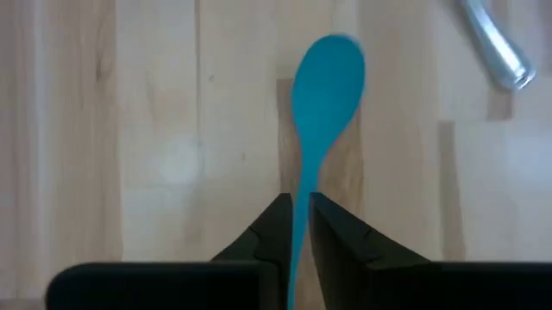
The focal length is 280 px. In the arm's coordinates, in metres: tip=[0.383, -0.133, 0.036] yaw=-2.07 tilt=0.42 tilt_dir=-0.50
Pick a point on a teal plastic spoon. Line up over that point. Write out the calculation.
Teal plastic spoon: at (329, 85)
Spot straight below the gripper: (296, 198)
Error right in the image ~ 0.017 m
Error up in the image ~ 0.059 m
Image right, in the arm's axes = (cos(yaw), sin(yaw)) = (cos(-2.07), sin(-2.07)) = (-0.479, -0.878)
Image up, in the arm's axes = (-sin(yaw), cos(yaw)) = (0.878, -0.479)
Move = error right * image right + error up * image up = 0.017 * (-0.479, -0.878) + 0.059 * (0.878, -0.479) = (0.044, -0.043) m
Target = tip + move = (0.383, -0.133) + (0.044, -0.043) = (0.427, -0.176) m
Length of the move = sqrt(0.044**2 + (-0.043)**2) = 0.062 m
Lined up to begin with (within 0.02 m)? 0.062 >= 0.02, so no
